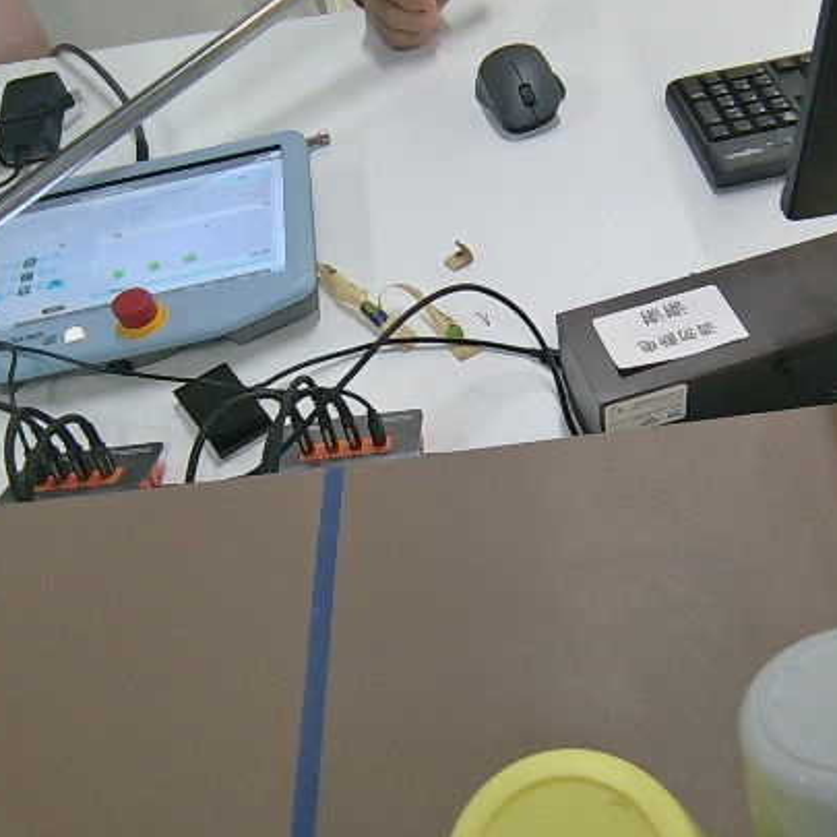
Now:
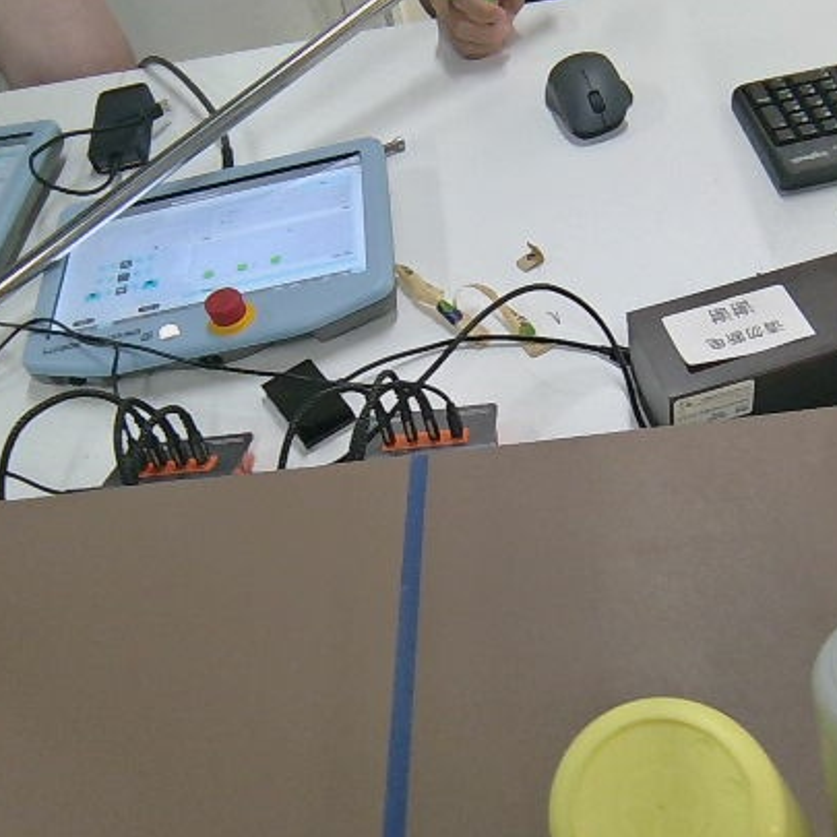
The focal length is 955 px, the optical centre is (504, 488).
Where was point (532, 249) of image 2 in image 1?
[460, 247]
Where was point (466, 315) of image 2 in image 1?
[390, 316]
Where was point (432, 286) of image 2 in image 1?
[356, 286]
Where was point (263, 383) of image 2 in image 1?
[175, 389]
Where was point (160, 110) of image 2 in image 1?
[71, 100]
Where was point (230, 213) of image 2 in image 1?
[142, 209]
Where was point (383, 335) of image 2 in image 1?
[304, 338]
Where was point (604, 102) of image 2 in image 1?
[535, 96]
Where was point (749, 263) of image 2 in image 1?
[682, 262]
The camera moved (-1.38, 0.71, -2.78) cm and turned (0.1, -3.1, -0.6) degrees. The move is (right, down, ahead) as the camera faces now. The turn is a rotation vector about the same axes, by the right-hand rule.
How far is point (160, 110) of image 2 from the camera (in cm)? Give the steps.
Match in image 1: (71, 100)
Lens distortion: small
With the camera's turn undone = (71, 100) rotated by (-0.1, 3.1, 0.6) degrees = (136, 106)
Disparity in x = 136 − 160 = -24 px
Pixels from centre = 136 − 504 = -368 px
Depth = (focal length × move right − pixels from centre × move ahead) ÷ disparity = (955 × (-1.38) − (-368) × (-2.78)) ÷ (-24) = (-1317.9 − 1023.04) ÷ (-24) = -2340.94 ÷ (-24) = 97.5 cm
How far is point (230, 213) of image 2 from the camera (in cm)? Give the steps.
Match in image 1: (142, 209)
Lens distortion: small
With the camera's turn undone = (142, 209) rotated by (-0.1, 3.1, 0.6) degrees = (203, 213)
Disparity in x = 203 − 230 = -27 px
Pixels from centre = 203 − 504 = -301 px
Depth = (focal length × move right − pixels from centre × move ahead) ÷ disparity = (955 × (-1.38) − (-301) × (-2.78)) ÷ (-27) = (-1317.9 − 836.78) ÷ (-27) = -2154.68 ÷ (-27) = 79.8 cm
